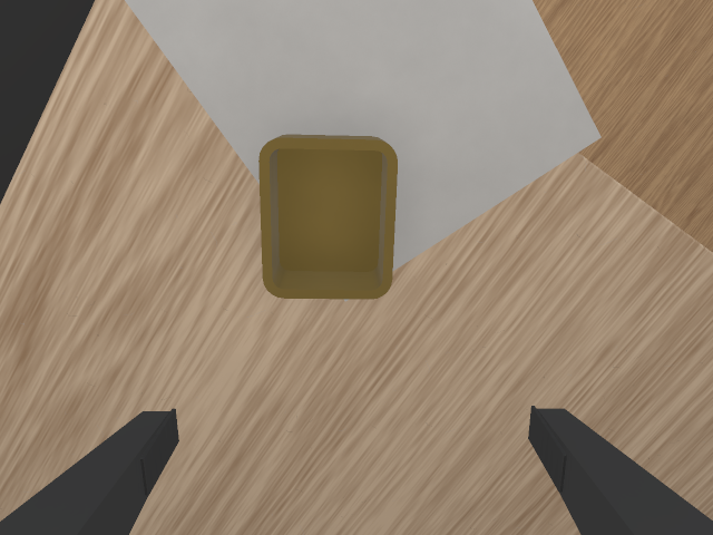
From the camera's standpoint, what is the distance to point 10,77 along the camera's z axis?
82.4 centimetres

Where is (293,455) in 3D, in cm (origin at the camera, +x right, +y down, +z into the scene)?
(-6.3, 18.6, 50.4)

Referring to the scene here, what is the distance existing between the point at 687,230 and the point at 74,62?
1.434 meters

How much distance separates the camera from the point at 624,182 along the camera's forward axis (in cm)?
128.5

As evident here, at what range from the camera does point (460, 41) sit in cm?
39.6

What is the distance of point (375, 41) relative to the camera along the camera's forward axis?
39.4cm

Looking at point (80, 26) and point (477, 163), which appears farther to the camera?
point (80, 26)

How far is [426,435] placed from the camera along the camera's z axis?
502 mm

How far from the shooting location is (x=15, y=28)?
0.767 m

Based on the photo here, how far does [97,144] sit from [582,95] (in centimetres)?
114.7

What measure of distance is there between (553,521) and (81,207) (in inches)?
21.81

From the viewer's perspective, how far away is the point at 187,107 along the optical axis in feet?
1.326

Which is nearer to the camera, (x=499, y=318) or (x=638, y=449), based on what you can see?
(x=499, y=318)

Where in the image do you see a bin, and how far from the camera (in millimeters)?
[328,216], 430 millimeters

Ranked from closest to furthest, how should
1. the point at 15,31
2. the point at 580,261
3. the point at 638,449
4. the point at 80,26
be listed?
1. the point at 580,261
2. the point at 638,449
3. the point at 15,31
4. the point at 80,26

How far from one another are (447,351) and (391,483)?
15.5cm

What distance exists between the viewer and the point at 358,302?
45.8cm

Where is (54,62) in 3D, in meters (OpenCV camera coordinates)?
(-0.545, -0.368, 0.915)
